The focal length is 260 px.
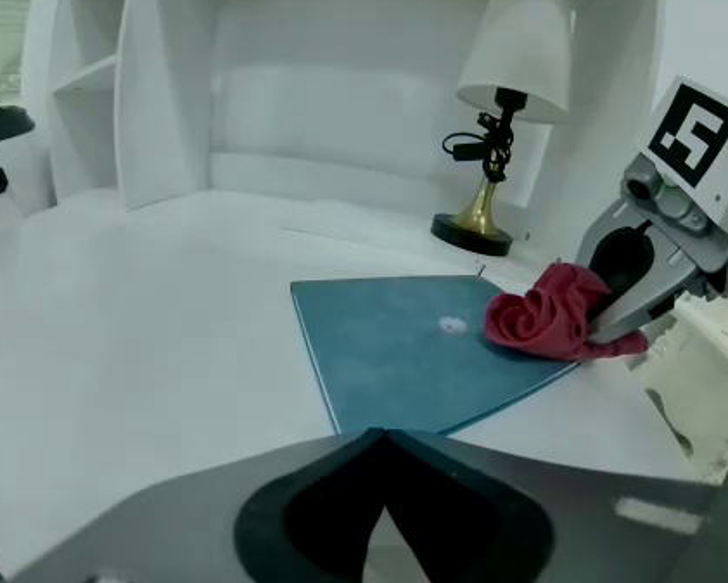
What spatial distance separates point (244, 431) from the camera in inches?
3.87

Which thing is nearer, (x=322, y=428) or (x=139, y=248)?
(x=322, y=428)

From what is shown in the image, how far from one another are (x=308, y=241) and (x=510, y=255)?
0.308 metres

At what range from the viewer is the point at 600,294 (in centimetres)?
14.8

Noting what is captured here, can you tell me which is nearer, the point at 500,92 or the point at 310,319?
the point at 310,319

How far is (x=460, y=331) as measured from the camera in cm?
18.1

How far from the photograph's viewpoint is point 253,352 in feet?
0.464

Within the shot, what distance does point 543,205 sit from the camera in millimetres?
410

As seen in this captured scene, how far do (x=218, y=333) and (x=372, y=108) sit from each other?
1.613 ft

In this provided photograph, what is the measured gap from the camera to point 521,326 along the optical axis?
160 millimetres

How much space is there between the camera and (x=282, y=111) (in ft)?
1.543

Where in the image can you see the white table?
[101,371]

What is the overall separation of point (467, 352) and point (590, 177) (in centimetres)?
37.7

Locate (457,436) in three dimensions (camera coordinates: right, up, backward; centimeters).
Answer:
(4.3, -6.8, -10.7)

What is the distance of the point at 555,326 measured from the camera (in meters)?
0.145

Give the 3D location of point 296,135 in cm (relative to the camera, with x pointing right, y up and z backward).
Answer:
(-14.0, 32.0, -49.0)

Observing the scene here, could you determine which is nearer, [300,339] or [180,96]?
[300,339]

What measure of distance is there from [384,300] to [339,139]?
0.422 m
